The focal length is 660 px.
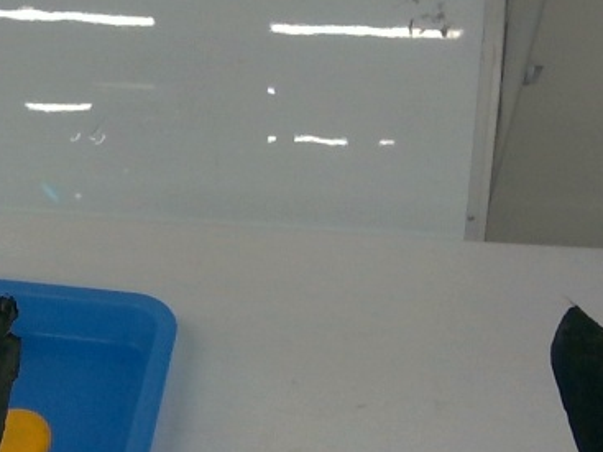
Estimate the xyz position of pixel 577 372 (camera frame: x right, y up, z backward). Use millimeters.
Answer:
(39, -21, -101)

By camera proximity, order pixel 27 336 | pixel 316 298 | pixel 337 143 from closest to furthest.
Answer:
pixel 27 336 → pixel 316 298 → pixel 337 143

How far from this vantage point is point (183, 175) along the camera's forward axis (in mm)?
624

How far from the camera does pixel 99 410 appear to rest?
1.380 feet

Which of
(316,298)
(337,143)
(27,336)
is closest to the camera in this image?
(27,336)

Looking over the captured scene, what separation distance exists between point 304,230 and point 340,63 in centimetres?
16.2

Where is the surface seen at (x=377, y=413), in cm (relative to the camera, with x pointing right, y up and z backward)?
(4.9, -12.4, -45.5)

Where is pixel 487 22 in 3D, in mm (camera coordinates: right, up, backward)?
(172, 191, -628)

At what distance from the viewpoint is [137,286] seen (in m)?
0.53

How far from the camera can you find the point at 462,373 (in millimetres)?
494

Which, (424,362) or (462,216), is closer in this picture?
(424,362)

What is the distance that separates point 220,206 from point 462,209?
0.760 ft

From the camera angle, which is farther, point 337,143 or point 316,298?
point 337,143

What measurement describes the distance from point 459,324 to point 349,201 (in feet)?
0.54

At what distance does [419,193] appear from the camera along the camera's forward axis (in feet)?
2.13

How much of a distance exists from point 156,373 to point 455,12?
0.43 m

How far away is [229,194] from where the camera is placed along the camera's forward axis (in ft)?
2.07

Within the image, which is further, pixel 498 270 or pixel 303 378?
pixel 498 270

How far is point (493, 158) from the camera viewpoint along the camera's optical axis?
25.59 inches

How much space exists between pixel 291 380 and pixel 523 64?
36.4cm

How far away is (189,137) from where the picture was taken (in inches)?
24.32

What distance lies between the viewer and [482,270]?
599 millimetres

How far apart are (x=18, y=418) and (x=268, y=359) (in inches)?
7.91
